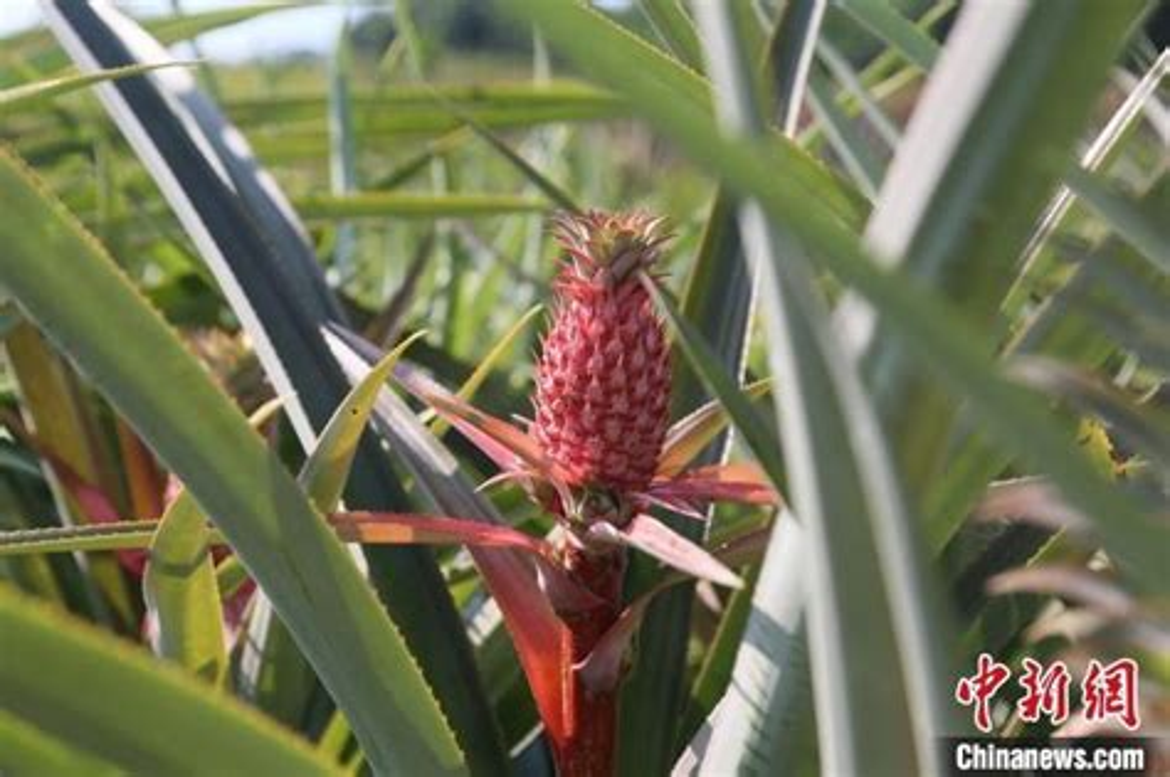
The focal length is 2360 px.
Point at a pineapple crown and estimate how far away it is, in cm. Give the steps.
Pixel: (610, 242)
Endpoints: (554, 235), (665, 242)
Span in the image = sqrt((665 - 554)**2 + (242 - 235)**2) = 111 px
Physical span ~ 4.7 cm
Distance = focal length * physical span / span in the image = 2360 * 4.7 / 111 = 99.9 cm
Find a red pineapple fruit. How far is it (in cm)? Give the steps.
Pixel: (605, 356)
Endpoints: (591, 516), (608, 213)
Span in the image = sqrt((608 - 591)**2 + (516 - 213)**2) = 303 px
Physical span ~ 12.6 cm
Distance = focal length * physical span / span in the image = 2360 * 12.6 / 303 = 98.1 cm
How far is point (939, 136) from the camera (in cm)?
66.3
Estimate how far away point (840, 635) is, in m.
0.67
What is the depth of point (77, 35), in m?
1.16
